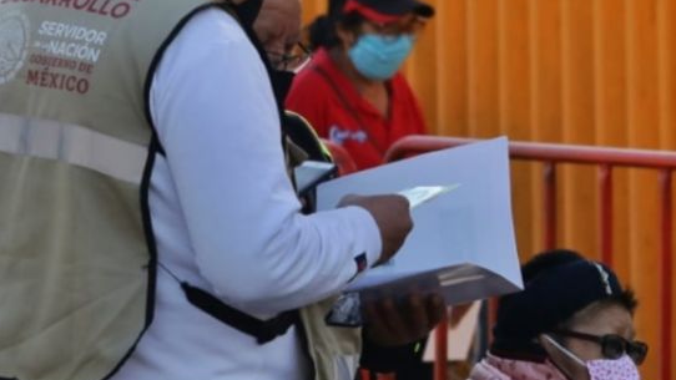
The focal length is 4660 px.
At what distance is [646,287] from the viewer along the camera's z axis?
15451 mm

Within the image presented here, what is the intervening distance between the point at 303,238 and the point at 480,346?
645 centimetres

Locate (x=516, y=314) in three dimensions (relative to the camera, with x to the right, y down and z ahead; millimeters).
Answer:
(373, 260, 9713)

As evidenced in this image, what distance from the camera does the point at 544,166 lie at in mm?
11614

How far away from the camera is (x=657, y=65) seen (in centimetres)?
1564

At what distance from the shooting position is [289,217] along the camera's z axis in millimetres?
6655

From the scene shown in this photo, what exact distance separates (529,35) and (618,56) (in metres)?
0.39

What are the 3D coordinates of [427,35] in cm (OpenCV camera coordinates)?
(31, -54, 1631)

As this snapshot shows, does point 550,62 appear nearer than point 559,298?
No

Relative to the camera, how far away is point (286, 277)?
6.64 m

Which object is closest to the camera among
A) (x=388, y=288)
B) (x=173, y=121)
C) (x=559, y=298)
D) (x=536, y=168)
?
(x=173, y=121)

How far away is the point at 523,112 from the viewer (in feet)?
52.8

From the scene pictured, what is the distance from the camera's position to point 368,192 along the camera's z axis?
794 centimetres

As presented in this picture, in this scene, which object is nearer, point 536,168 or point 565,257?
point 565,257

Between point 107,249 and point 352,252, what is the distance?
40 centimetres

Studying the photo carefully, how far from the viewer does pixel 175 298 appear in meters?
6.77

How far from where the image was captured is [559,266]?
9835 millimetres

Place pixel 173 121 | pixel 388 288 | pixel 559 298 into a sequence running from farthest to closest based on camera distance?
pixel 559 298 → pixel 388 288 → pixel 173 121

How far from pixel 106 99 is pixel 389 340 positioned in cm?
152

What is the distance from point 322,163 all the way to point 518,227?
733cm

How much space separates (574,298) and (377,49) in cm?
432

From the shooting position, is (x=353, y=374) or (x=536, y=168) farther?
(x=536, y=168)

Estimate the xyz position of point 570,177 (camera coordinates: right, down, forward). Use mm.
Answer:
(779, -42, 15595)
